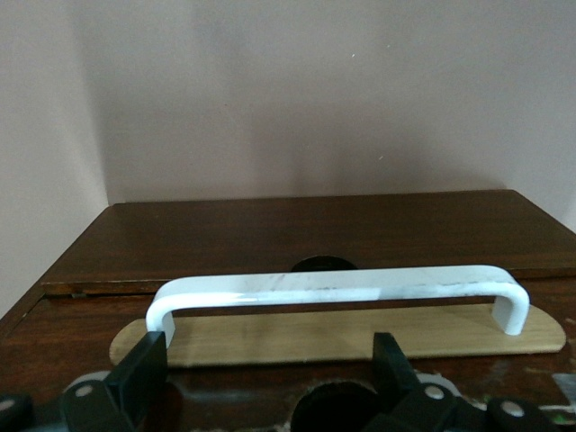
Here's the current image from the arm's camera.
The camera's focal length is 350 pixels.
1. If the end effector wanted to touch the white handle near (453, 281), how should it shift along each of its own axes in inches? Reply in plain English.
Using the gripper's own axes, the move from the fingertips to the white handle near (453, 281) is 3.1 inches to the right, 1.5 inches up and 0.7 inches back.
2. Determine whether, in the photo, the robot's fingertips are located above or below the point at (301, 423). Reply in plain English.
In the photo, the robot's fingertips are above the point at (301, 423).
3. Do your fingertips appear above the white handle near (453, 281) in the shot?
No.
